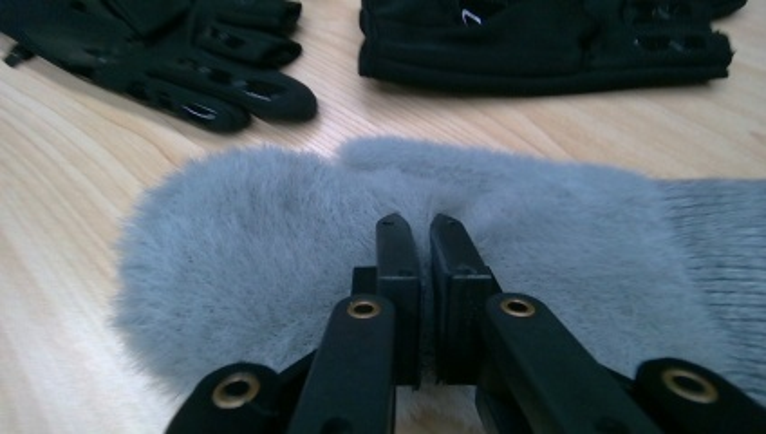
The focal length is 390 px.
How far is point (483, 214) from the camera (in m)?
0.147
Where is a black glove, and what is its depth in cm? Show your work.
Position in the image: (523, 47)
Edge pixels: (362, 47), (728, 47)
Size in the image = 728 - 362 = 366 px
True size ~ 17.7 cm
Distance = focal length * true size / size in the image = 390 * 17.7 / 366 = 18.9 cm
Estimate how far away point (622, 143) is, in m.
0.180
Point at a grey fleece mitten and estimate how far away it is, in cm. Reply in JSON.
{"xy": [635, 248], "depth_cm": 13.9}
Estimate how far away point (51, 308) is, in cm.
15.0
